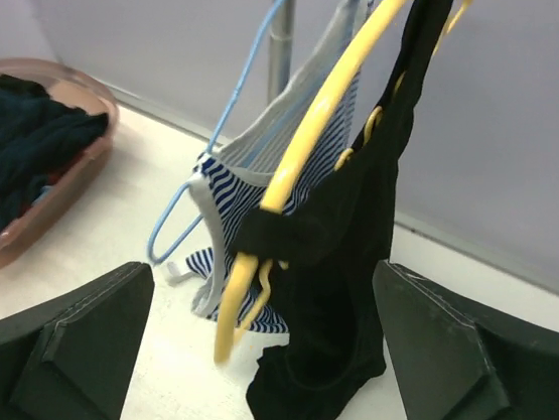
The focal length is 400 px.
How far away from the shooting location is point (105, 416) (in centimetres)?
11.1

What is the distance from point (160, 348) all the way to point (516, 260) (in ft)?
1.917

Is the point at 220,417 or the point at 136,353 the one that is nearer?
the point at 136,353

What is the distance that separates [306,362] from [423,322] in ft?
0.993

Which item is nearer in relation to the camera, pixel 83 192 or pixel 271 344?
pixel 271 344

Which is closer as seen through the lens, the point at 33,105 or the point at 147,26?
the point at 33,105

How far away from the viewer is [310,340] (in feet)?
1.179

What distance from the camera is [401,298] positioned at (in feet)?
0.407

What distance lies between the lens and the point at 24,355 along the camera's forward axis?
74mm

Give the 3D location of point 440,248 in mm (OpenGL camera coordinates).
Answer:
(273, -65, -682)

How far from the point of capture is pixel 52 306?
97 millimetres

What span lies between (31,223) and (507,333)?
0.670m

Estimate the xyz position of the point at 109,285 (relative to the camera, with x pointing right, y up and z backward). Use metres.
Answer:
(-0.051, -0.023, -0.117)

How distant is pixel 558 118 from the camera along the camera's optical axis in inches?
18.20

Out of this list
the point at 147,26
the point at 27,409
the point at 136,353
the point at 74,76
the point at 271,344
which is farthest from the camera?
the point at 74,76

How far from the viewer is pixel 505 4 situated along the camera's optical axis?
1.323 ft

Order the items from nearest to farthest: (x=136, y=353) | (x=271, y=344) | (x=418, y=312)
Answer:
1. (x=418, y=312)
2. (x=136, y=353)
3. (x=271, y=344)

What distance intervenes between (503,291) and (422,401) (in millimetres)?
626

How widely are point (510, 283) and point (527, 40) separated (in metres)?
0.392

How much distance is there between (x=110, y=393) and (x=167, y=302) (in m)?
0.514

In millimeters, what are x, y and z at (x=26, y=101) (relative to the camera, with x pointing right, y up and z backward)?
(-398, 171, -605)

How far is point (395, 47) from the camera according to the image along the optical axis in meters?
0.485

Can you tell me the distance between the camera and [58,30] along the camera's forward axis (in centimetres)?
80.4
